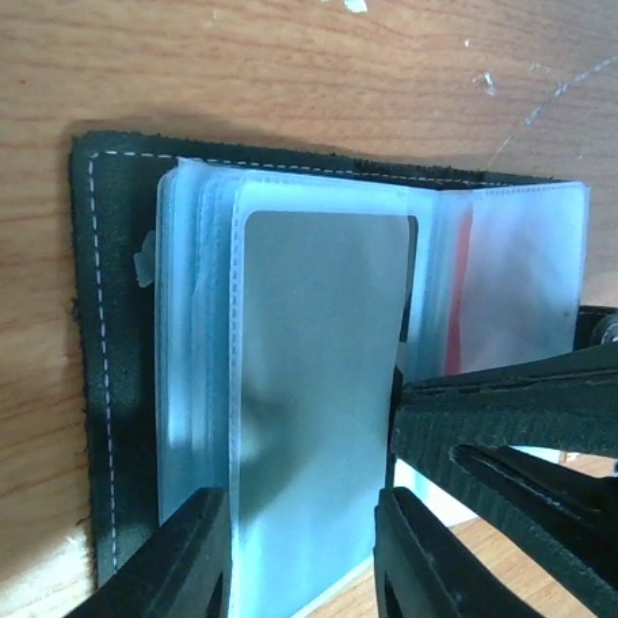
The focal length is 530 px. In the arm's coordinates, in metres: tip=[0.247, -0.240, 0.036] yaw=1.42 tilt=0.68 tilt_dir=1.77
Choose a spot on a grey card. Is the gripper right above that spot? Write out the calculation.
Grey card: pixel (323, 407)
Going straight down, the gripper lands at: (270, 498)
Error right in the image: about 0.015 m
Error up in the image: about 0.014 m
Image right, in the arm's axes = (cos(yaw), sin(yaw)) = (cos(1.42), sin(1.42)) = (0.150, 0.989)
Image up, in the arm's axes = (-sin(yaw), cos(yaw)) = (-0.989, 0.150)
Move = error right * image right + error up * image up = 0.015 * (0.150, 0.989) + 0.014 * (-0.989, 0.150) = (-0.012, 0.017) m
Target = tip + move = (0.247, -0.240) + (-0.012, 0.017) = (0.235, -0.223) m
Length of the move = sqrt((-0.012)^2 + 0.017^2) = 0.021 m
Lined up (within 0.02 m)? 0.021 >= 0.02, so no
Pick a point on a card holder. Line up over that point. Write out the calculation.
Card holder: pixel (90, 351)
Going straight down, the gripper lands at: (270, 498)
Error right in the image: about -0.028 m
Error up in the image: about 0.030 m
Image right, in the arm's axes = (cos(yaw), sin(yaw)) = (cos(1.42), sin(1.42)) = (0.150, 0.989)
Image up, in the arm's axes = (-sin(yaw), cos(yaw)) = (-0.989, 0.150)
Move = error right * image right + error up * image up = -0.028 * (0.150, 0.989) + 0.030 * (-0.989, 0.150) = (-0.034, -0.023) m
Target = tip + move = (0.247, -0.240) + (-0.034, -0.023) = (0.213, -0.263) m
Length of the move = sqrt((-0.034)^2 + (-0.023)^2) = 0.041 m
Already lined up (within 0.02 m)? 0.041 >= 0.02, so no
